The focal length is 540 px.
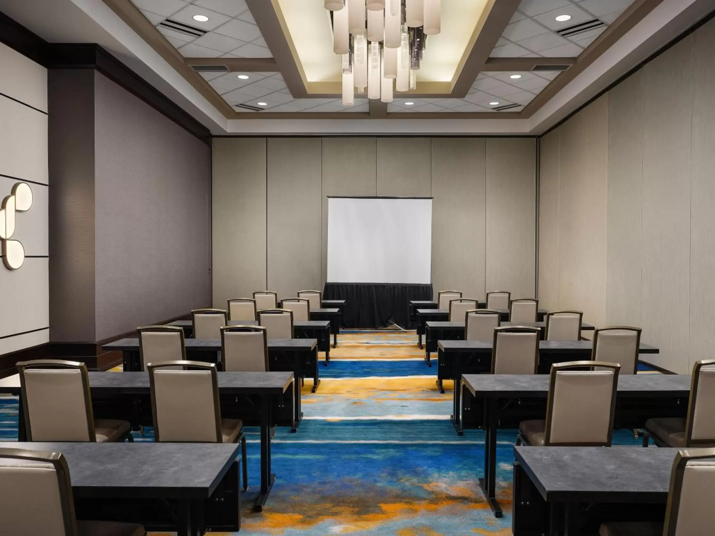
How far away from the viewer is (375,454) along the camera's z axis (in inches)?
154

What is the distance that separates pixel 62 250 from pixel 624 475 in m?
6.74

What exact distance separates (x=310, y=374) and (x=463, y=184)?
7.70 meters

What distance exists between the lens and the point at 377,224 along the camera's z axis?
454 inches

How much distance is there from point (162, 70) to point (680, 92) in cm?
680

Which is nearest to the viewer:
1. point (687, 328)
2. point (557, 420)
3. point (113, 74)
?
point (557, 420)

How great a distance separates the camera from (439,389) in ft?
19.1

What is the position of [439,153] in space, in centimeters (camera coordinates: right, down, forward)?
(180, -253, 1193)

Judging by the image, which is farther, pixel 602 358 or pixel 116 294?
pixel 116 294

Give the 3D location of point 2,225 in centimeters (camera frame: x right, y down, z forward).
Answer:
(-373, -45, 583)

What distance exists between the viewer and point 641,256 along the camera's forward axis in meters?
7.21

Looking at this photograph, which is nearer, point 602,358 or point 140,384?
point 140,384

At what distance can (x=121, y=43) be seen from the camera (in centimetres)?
657

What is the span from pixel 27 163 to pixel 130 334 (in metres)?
2.61

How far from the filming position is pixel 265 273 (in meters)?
12.1

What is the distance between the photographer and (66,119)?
266 inches

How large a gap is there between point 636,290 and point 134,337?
670 cm

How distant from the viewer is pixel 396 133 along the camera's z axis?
11.5 metres

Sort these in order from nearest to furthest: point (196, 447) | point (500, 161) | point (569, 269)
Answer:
point (196, 447) < point (569, 269) < point (500, 161)

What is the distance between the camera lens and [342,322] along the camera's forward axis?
11.1 m

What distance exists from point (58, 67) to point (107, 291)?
9.20 ft

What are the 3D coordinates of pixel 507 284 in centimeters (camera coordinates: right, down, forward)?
(330, 36, 1186)

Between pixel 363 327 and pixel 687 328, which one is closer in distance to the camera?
pixel 687 328
